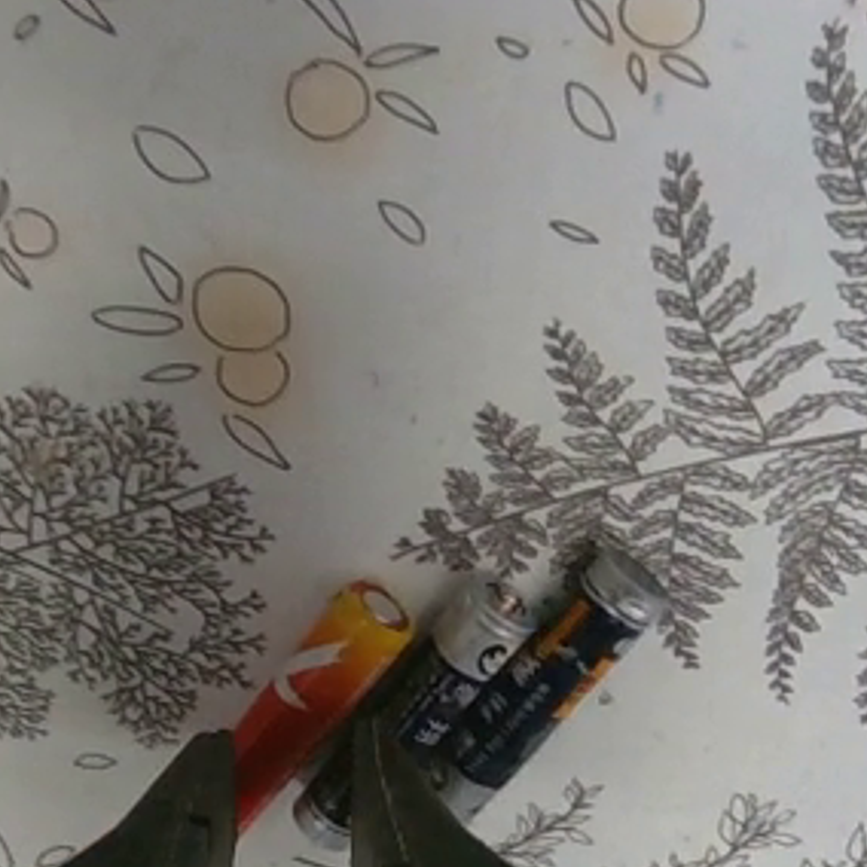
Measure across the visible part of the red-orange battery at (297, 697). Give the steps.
Real size ~ 1.0 cm
Edge pixels: (273, 677), (334, 729)
Size in the image = sqrt((334 - 273)**2 + (729 - 677)**2) = 80 px
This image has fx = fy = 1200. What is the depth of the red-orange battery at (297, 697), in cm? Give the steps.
Depth = focal length * real size / size in the image = 1200 * 1.0 / 80 = 15.0 cm
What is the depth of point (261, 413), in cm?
14.0
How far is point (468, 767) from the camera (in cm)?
15.1
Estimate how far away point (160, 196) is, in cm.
13.0
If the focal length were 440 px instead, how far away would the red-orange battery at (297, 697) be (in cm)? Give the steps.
Depth = focal length * real size / size in the image = 440 * 1.0 / 80 = 5.5 cm
